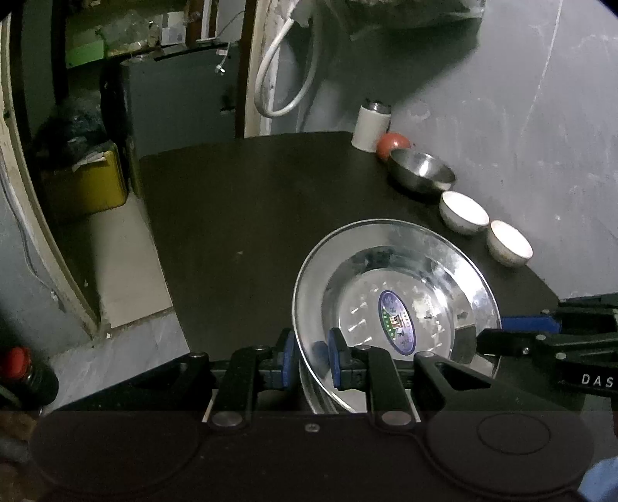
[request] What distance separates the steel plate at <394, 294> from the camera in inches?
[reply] 8.1 inches.
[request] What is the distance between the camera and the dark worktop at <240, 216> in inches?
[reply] 13.5 inches.
